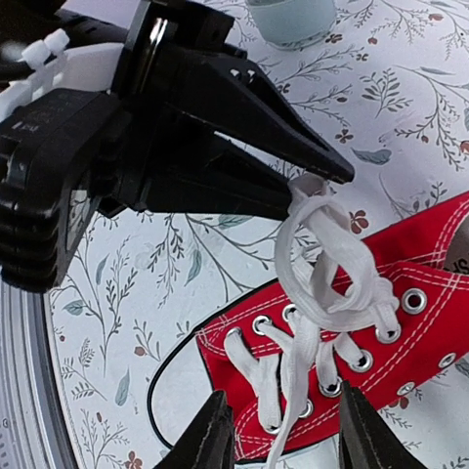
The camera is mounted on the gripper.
[request] Is the left half of the image free of the shoe?
[reply] Yes
[request] Sorting objects by depth in ascending order, with depth measured from the camera, which comes last, the pale teal jar or the shoe?
[reply] The pale teal jar
[request] Is the shoe neither left of the centre nor in the exact middle of the photo?
[reply] Yes
